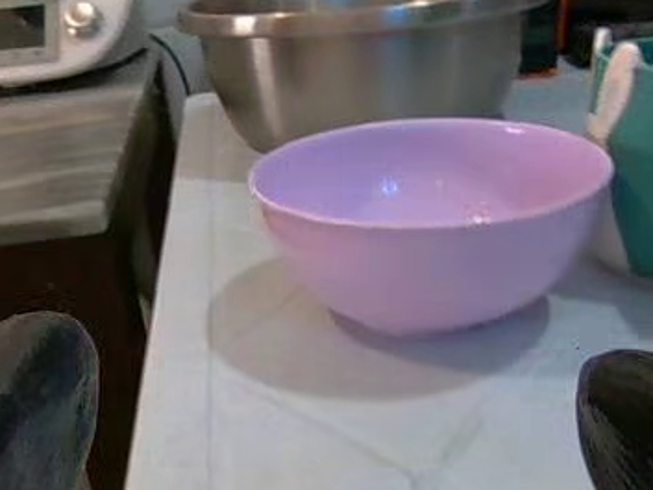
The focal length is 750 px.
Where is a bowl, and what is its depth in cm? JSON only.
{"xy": [450, 250], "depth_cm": 24.4}
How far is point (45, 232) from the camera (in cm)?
48.1
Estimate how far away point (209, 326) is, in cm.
33.0
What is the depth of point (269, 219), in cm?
28.2
